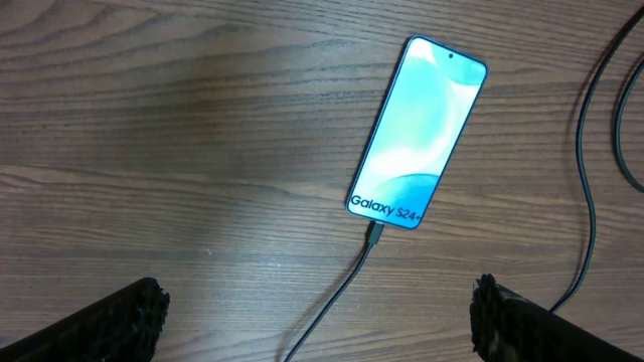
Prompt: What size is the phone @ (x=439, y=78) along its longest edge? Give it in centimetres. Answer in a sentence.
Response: At its longest, the phone @ (x=439, y=78) measures roughly 16.1 centimetres.

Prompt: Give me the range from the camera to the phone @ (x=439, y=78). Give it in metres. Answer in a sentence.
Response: The phone @ (x=439, y=78) lies at roughly 0.274 metres from the camera.

